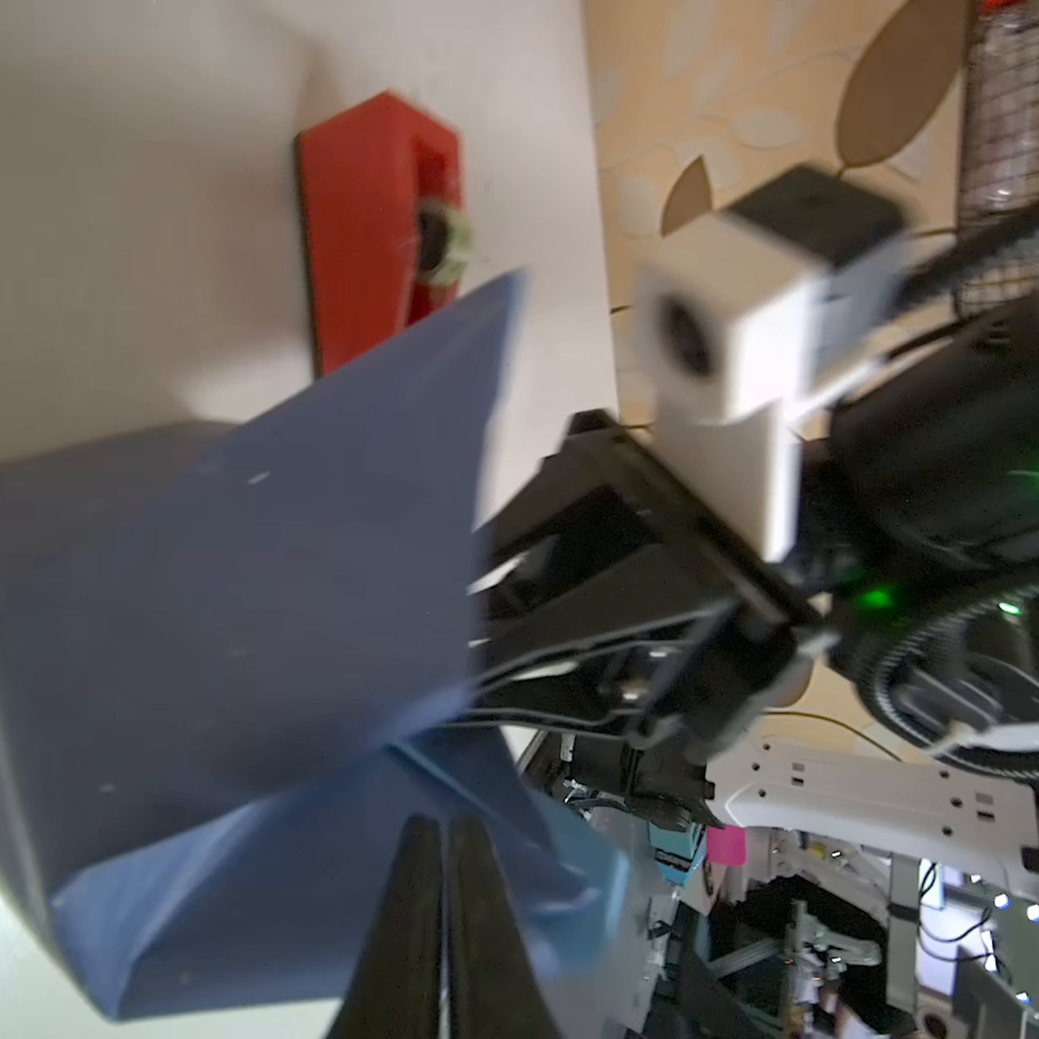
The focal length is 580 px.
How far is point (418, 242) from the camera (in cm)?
28.0
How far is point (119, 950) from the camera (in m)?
0.096
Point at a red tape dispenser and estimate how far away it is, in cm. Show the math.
Pixel: (375, 224)
Edges: (302, 238), (466, 223)
Apparent size = √((466 - 302)² + (238 - 223)²) = 165 px
True size ≈ 8.3 cm
Depth = focal length · true size / apparent size = 580 · 8.3 / 165 = 29.2 cm
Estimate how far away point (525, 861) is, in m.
0.129
